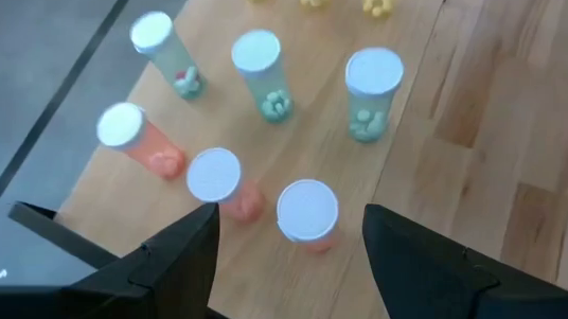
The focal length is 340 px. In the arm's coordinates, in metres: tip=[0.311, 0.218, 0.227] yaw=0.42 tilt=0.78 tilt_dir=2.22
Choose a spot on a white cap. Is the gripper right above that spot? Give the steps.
White cap: pixel (308, 201)
Going straight down, the gripper lands at: (311, 239)
Error right in the picture ≈ -0.001 m
Error up in the picture ≈ 0.016 m
Picture right, in the arm's axes = (cos(yaw), sin(yaw)) = (cos(0.42), sin(0.42)) = (0.913, 0.408)
Picture up, in the arm's axes = (-sin(yaw), cos(yaw)) = (-0.408, 0.913)
Move = error right × picture right + error up × picture up = -0.001 × (0.913, 0.408) + 0.016 × (-0.408, 0.913) = (-0.007, 0.014) m
New position = tip + move = (0.311, 0.218) + (-0.007, 0.014) = (0.304, 0.232) m
Distance to move = √((-0.007)² + 0.014²) = 0.016 m
Lined up (within 0.02 m)? 0.016 < 0.02, so yes
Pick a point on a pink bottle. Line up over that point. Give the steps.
Pink bottle: pixel (129, 135)
Going straight down, the gripper lands at: (311, 239)
Error right in the picture ≈ -0.092 m
Error up in the picture ≈ 0.057 m
Picture right, in the arm's axes = (cos(yaw), sin(yaw)) = (cos(0.42), sin(0.42)) = (0.913, 0.408)
Picture up, in the arm's axes = (-sin(yaw), cos(yaw)) = (-0.408, 0.913)
Move = error right × picture right + error up × picture up = -0.092 × (0.913, 0.408) + 0.057 × (-0.408, 0.913) = (-0.107, 0.015) m
New position = tip + move = (0.311, 0.218) + (-0.107, 0.015) = (0.204, 0.233) m
Distance to move = √((-0.107)² + 0.015²) = 0.108 m
Lined up to begin with (within 0.02 m)? 0.108 ≥ 0.02, so no
